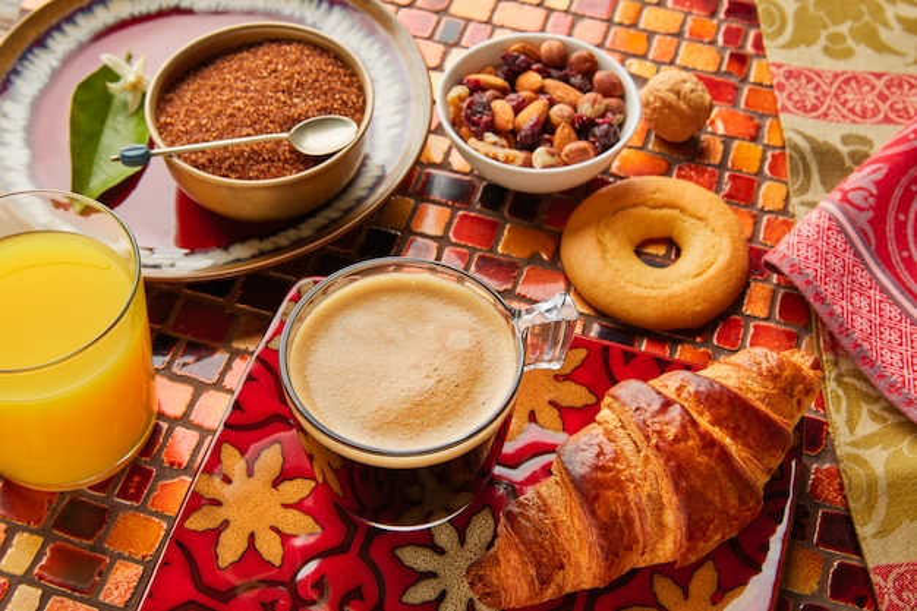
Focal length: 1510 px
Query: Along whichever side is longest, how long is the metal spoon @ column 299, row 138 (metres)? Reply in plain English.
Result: About 0.101 m.
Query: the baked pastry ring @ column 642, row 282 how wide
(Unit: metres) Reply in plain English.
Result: Around 0.078 m across.
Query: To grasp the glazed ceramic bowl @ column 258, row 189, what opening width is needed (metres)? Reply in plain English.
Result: Somewhere near 0.089 m.
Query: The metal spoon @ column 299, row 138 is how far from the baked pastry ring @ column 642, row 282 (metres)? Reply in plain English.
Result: Close to 0.153 m.
